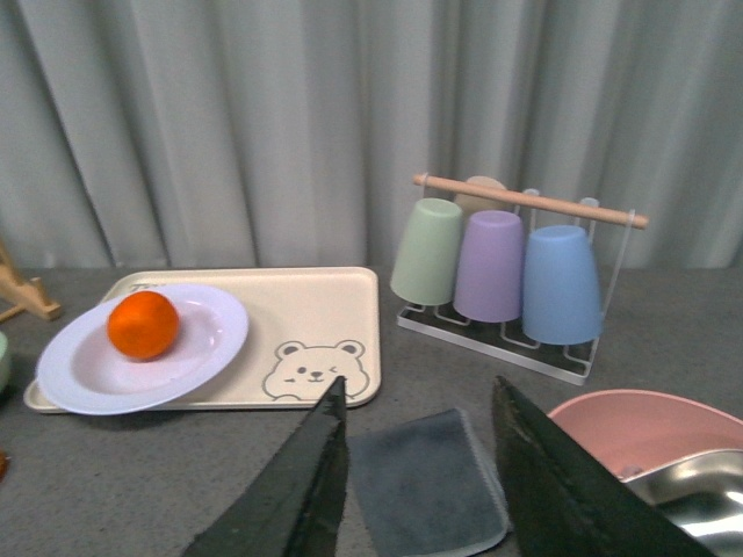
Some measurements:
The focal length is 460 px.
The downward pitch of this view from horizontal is 31 degrees.
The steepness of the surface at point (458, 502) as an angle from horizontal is 3 degrees.
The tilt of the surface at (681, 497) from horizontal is 38 degrees.
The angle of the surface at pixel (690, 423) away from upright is 4 degrees.
